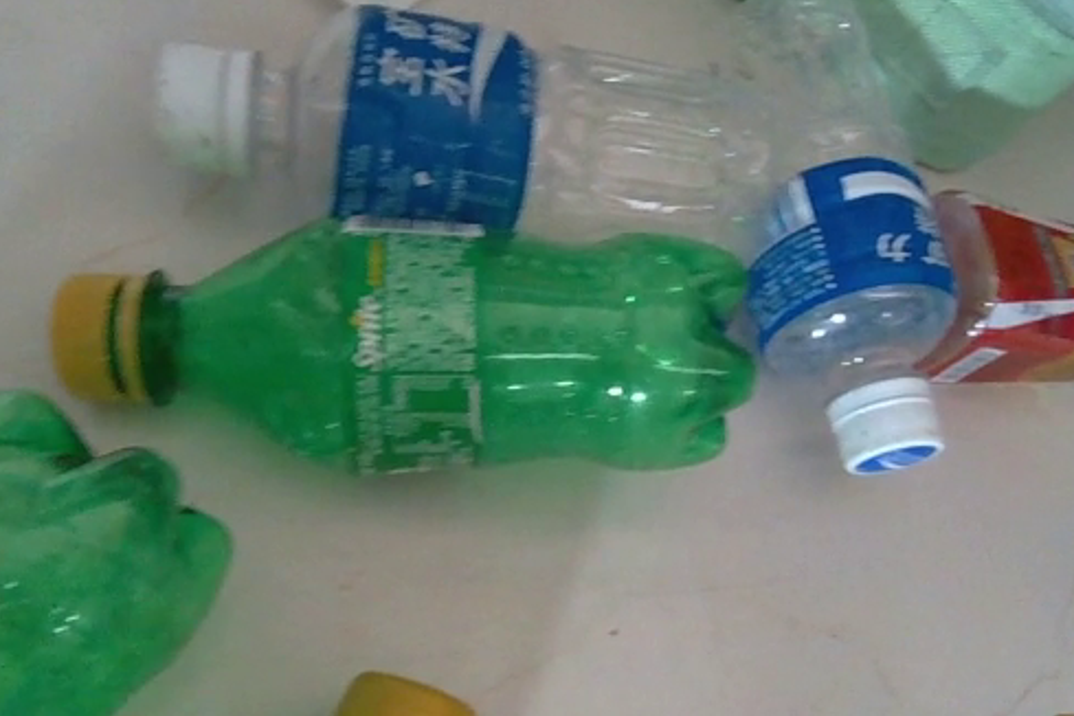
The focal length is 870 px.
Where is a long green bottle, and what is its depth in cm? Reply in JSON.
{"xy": [475, 345], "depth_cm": 18.9}
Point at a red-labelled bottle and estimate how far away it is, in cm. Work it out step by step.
Position in the image: (1035, 291)
Endpoints: (1043, 380), (1061, 225)
Size in pixels = √((1061 - 1043)² + (380 - 225)²) = 156 px
Physical size ≈ 5.4 cm
Depth = focal length · physical size / size in pixels = 870 · 5.4 / 156 = 30.1 cm
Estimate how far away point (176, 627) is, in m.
0.169
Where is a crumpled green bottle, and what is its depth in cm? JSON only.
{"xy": [14, 576], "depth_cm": 14.6}
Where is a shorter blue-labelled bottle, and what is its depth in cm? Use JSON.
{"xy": [848, 280], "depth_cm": 24.9}
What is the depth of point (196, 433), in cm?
21.8
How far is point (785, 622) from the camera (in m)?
0.263
